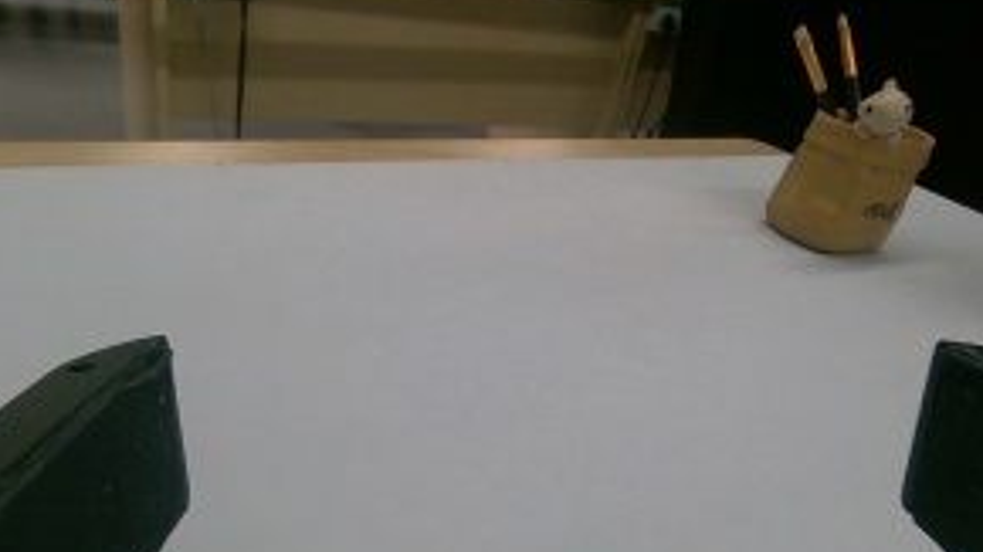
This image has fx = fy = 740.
The tan holder has a width of 7.6 centimetres.
